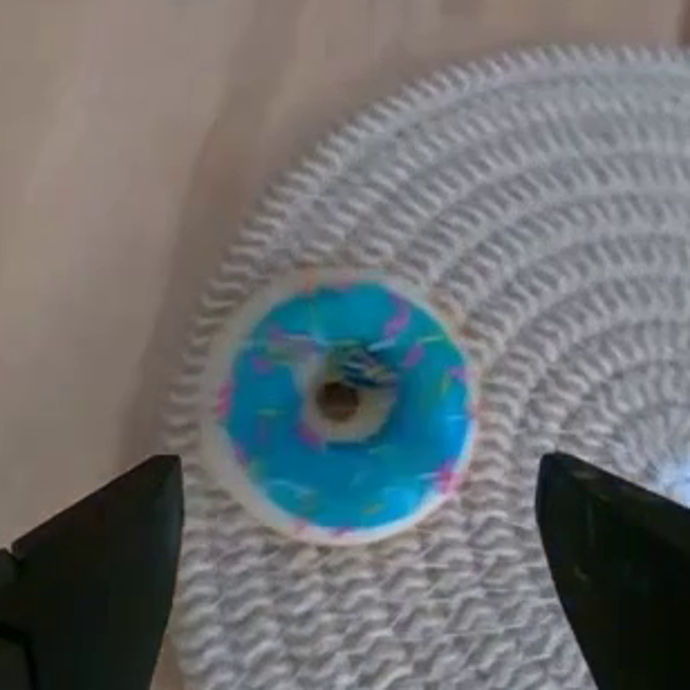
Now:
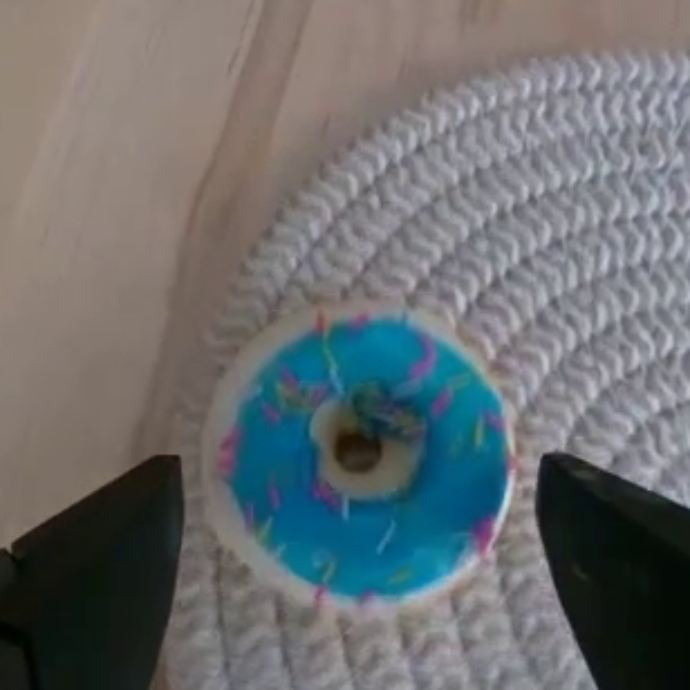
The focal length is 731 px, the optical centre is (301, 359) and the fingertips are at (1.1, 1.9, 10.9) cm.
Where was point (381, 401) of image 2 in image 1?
[359, 355]
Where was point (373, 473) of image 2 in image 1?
[350, 419]
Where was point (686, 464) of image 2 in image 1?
[635, 422]
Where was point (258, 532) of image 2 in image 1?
[249, 470]
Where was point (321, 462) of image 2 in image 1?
[304, 409]
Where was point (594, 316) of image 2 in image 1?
[555, 287]
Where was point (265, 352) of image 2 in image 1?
[256, 312]
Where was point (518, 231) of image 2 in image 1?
[488, 208]
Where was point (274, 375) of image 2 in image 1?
[264, 332]
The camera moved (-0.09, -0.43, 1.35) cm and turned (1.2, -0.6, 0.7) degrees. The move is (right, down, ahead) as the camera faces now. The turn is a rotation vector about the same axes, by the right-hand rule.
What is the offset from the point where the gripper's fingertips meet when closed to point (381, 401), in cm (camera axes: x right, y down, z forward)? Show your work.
Same point in image 1: (359, 355)
Lens distortion: small
Corrected for the turn = (359, 355) rotated by (-1.2, 0.6, -0.7) degrees = (367, 370)
Shift in y = 370 − 401 = -31 px
Pixels from centre = 370 − 359 = 11 px
Depth = (focal length × move down − pixels from centre × move ahead) / shift = (731 × (-0.43) − 11 × 1.35) / (-31) = (-314.33 − 14.85) / (-31) = -329.18 / (-31) = 10.6 cm
Right of the camera = (x − centre x) × depth / focal length = (381 − 301) × 10.6 / 731 = 1.2 cm
Down from the camera = (y − centre y) × depth / focal length = (401 − 359) × 10.6 / 731 = 0.6 cm
From the fingertips = (right, down, depth) − fingertips = (1.2, 0.6, 10.6) − (1.1, 1.9, 10.9) = (0.1, -1.3, -0.3) cm
Between the fingers? maybe
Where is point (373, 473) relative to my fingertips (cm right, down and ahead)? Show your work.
Same point in image 1: (350, 419)
Lens distortion: small
Corrected for the turn = (350, 419) rotated by (-1.2, 0.6, -0.7) degrees = (359, 434)
Shift in y = 434 − 473 = -39 px
Pixels from centre = 434 − 359 = 75 px
Depth = (focal length × move down − pixels from centre × move ahead) / shift = (731 × (-0.43) − 75 × 1.35) / (-39) = (-314.33 − 101.25) / (-39) = -415.58 / (-39) = 10.7 cm
Right of the camera = (x − centre x) × depth / focal length = (373 − 301) × 10.7 / 731 = 1.1 cm
Down from the camera = (y − centre y) × depth / focal length = (473 − 359) × 10.7 / 731 = 1.7 cm
From the fingertips = (right, down, depth) − fingertips = (1.1, 1.7, 10.7) − (1.1, 1.9, 10.9) = (0.0, -0.2, -0.2) cm
Between the fingers? yes
